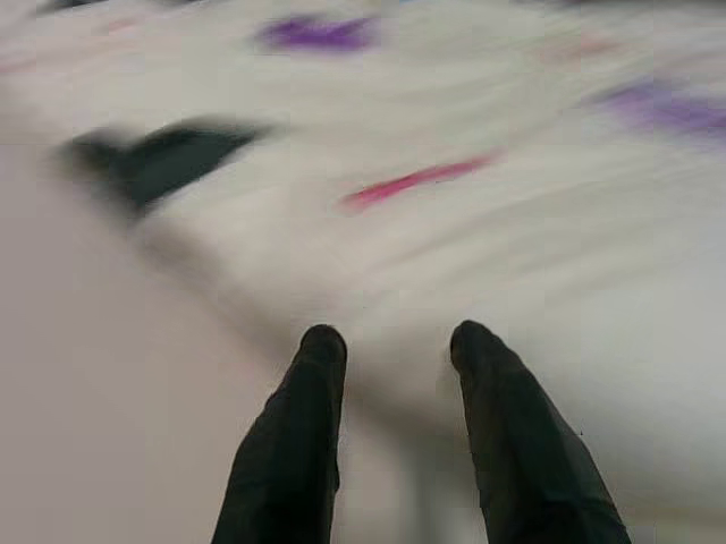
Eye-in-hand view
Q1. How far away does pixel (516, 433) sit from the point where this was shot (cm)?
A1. 6.9cm.

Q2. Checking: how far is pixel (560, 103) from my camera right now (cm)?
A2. 30.2cm.

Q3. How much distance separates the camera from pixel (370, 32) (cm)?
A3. 41.6cm.

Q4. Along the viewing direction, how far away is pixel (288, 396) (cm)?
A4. 7.5cm.

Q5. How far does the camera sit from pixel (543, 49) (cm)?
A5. 37.7cm.

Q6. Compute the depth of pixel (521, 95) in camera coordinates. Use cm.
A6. 31.5cm.

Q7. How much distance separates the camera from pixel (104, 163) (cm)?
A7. 32.3cm.

